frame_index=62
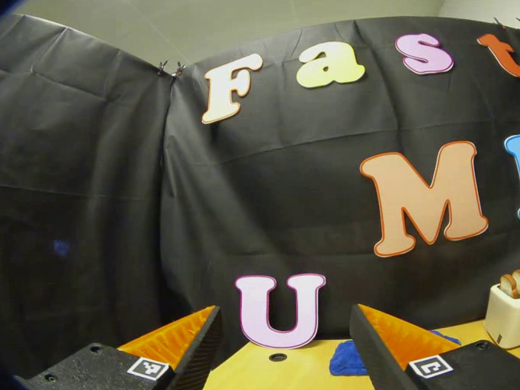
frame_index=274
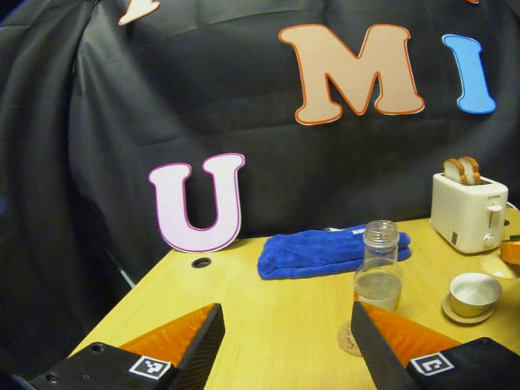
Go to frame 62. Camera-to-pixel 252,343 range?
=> 0.664 m
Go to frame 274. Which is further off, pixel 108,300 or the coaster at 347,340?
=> pixel 108,300
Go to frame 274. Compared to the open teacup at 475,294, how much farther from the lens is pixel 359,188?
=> 0.380 m
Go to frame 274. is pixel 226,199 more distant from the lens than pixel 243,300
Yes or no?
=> yes
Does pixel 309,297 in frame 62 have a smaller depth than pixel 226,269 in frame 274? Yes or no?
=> no
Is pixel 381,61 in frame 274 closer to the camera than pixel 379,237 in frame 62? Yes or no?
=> yes
